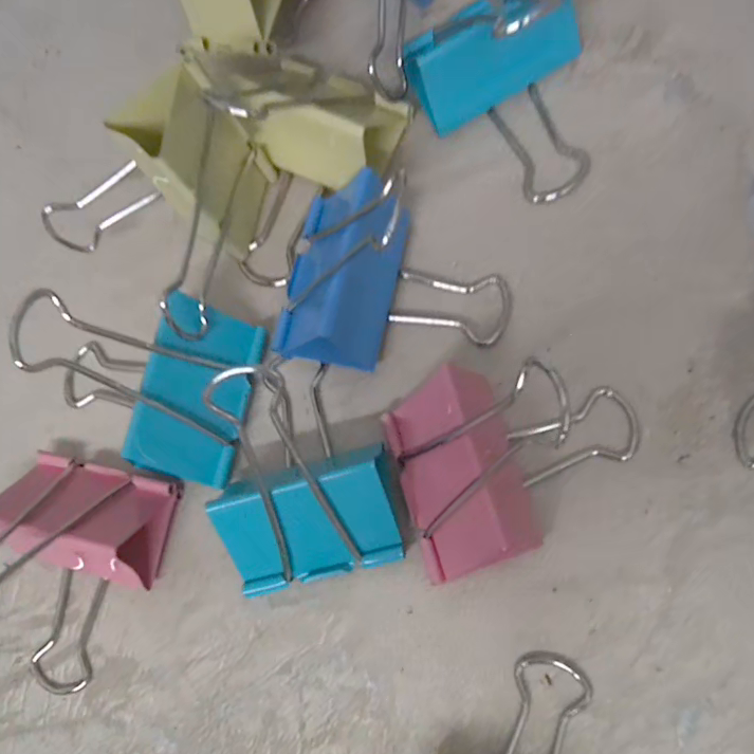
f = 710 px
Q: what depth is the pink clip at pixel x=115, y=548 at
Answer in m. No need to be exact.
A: Roughly 0.21 m
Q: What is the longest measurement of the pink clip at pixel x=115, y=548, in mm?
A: Roughly 54 mm
